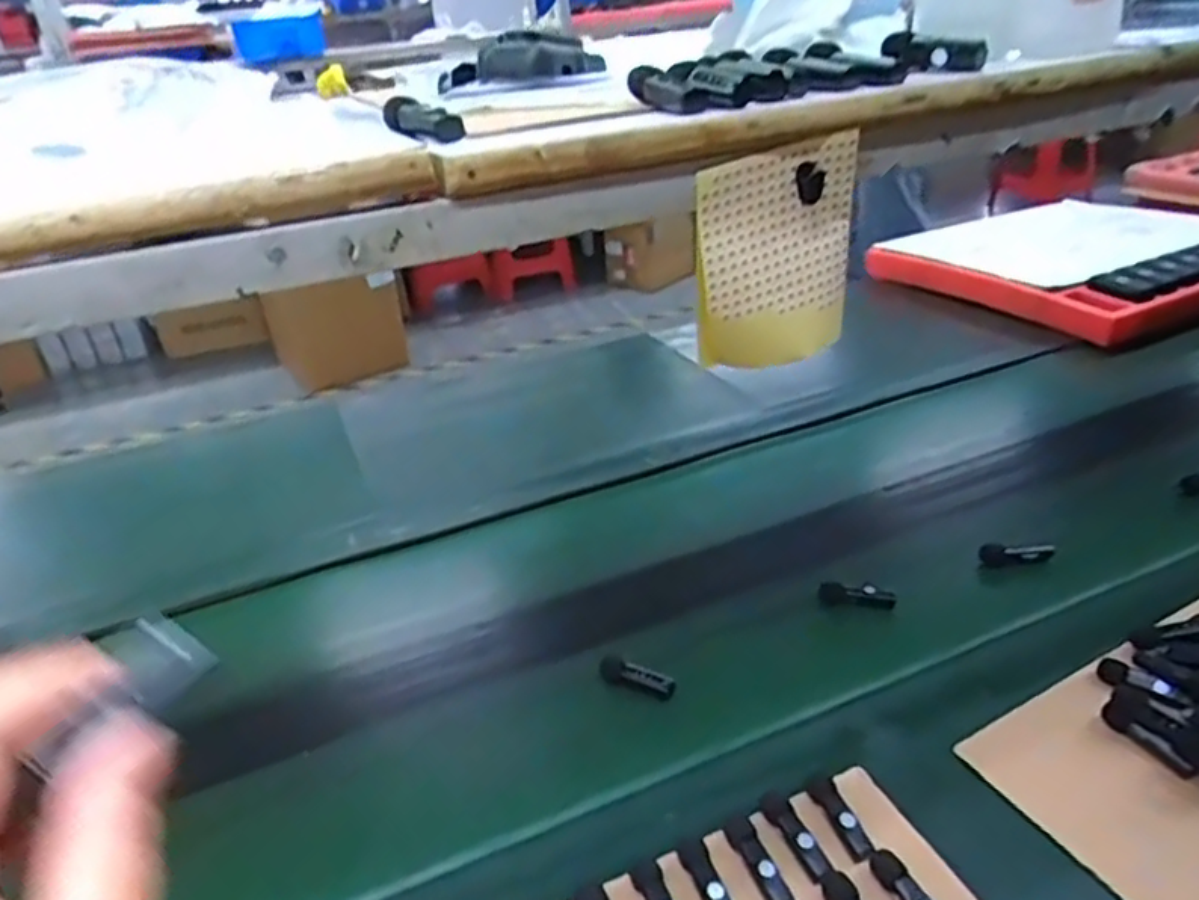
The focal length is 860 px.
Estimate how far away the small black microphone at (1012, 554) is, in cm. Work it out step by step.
Edge pixels: (977, 553), (1055, 553)
Physical size across the view ≈ 7.4 cm
Size in pixels = 1055 − 977 = 78 px
Depth = focal length × physical size / size in pixels = 860 × 7.4 / 78 = 81.6 cm
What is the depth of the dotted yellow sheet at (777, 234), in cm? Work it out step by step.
Edge pixels: (780, 147), (780, 366)
Physical size across the view ≈ 12.3 cm
Size in pixels = 366 − 147 = 219 px
Depth = focal length × physical size / size in pixels = 860 × 12.3 / 219 = 48.3 cm
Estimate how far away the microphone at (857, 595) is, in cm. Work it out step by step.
Edge pixels: (817, 593), (896, 597)
Physical size across the view ≈ 7.3 cm
Size in pixels = √((896 − 817)² + (597 − 593)²) = 79 px
Depth = focal length × physical size / size in pixels = 860 × 7.3 / 79 = 79.5 cm
